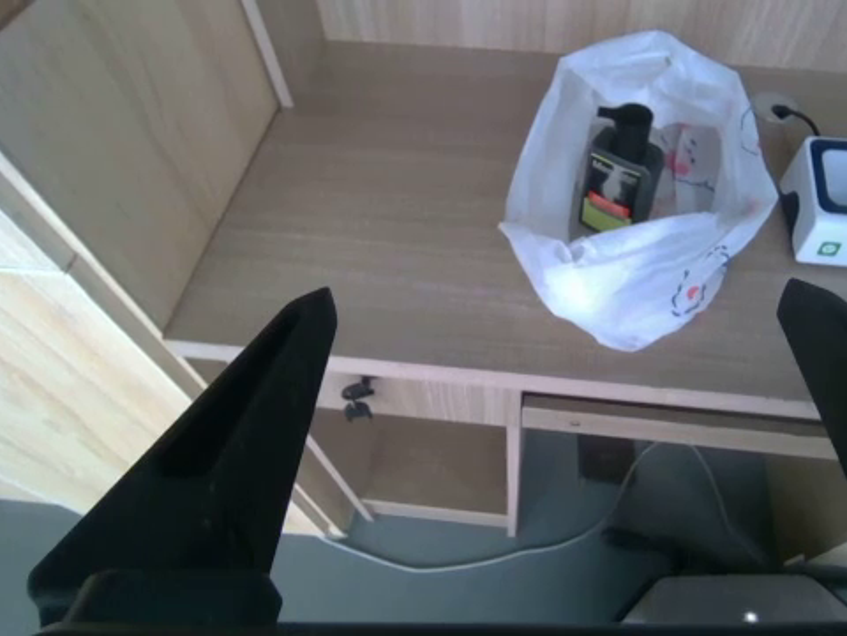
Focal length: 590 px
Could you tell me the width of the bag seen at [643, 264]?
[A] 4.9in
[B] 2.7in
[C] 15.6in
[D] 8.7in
D
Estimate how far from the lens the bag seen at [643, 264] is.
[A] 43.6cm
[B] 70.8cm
A
